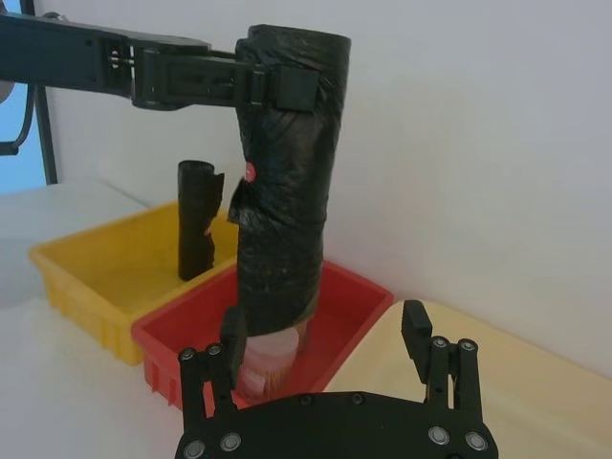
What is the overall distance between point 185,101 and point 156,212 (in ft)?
1.360

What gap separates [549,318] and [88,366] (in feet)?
1.581

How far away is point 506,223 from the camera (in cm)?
39.3

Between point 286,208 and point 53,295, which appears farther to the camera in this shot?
point 53,295

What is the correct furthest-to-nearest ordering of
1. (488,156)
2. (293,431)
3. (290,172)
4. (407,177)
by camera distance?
1. (407,177)
2. (488,156)
3. (290,172)
4. (293,431)

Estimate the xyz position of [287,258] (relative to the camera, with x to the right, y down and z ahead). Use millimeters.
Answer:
(-13, 18, 236)

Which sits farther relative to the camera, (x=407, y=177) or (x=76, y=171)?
(x=76, y=171)

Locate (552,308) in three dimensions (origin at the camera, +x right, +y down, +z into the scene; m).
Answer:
(0.258, 0.083, 0.393)

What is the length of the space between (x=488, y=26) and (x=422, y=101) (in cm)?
8.8

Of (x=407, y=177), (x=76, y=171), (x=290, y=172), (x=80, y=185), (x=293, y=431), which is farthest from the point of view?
(x=76, y=171)

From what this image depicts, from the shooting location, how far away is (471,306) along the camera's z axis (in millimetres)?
445

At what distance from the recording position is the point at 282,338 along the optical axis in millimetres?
335

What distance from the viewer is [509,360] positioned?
413mm

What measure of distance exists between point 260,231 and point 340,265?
1.025 feet

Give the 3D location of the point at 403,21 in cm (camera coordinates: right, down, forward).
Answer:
(9.9, -21.7, 38.8)

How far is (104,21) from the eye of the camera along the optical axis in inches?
24.10

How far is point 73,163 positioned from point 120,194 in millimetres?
185

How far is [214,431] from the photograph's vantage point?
10.3cm

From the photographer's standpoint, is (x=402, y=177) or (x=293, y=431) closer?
(x=293, y=431)

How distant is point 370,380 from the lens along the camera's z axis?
414mm

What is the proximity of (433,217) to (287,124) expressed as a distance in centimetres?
29.2

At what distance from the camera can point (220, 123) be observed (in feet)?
1.817

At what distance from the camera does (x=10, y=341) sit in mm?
386
